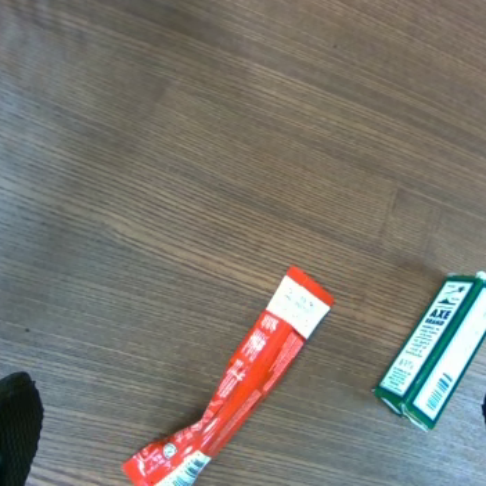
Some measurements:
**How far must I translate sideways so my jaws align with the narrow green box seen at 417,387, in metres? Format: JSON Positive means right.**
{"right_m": 0.087}

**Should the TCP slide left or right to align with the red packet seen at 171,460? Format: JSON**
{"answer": "left"}

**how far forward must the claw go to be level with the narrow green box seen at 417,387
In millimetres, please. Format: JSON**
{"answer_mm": 121}

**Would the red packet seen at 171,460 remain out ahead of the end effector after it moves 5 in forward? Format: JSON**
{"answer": false}

